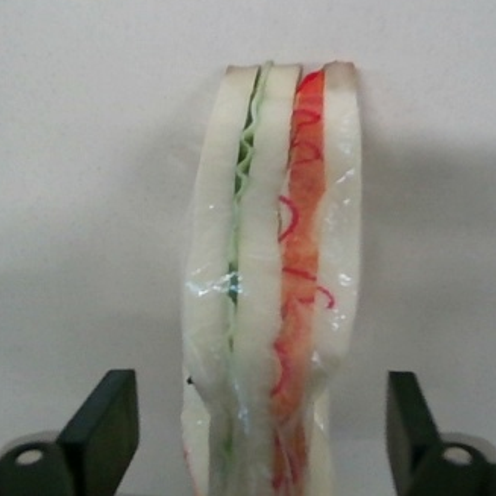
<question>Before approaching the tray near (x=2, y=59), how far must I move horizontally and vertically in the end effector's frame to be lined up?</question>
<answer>9.8 cm to the left and 9.5 cm up</answer>
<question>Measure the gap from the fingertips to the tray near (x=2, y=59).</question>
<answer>~15.0 cm</answer>
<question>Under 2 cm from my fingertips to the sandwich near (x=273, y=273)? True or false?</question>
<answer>False</answer>
